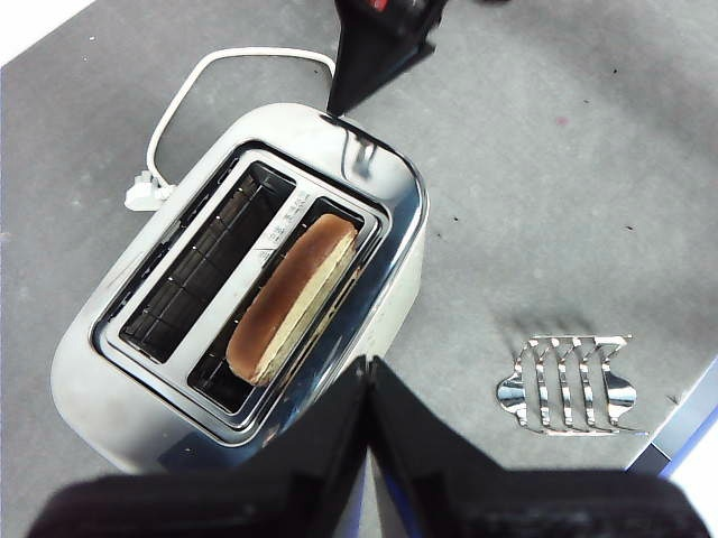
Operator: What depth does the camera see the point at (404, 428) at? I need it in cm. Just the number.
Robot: 9.1
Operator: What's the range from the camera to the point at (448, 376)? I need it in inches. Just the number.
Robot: 18.2
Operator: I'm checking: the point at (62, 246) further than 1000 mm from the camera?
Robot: nope
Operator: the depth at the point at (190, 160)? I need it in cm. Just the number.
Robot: 55.3
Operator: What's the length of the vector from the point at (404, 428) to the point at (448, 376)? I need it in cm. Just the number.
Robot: 38.5
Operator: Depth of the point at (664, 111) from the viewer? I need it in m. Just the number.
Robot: 0.541
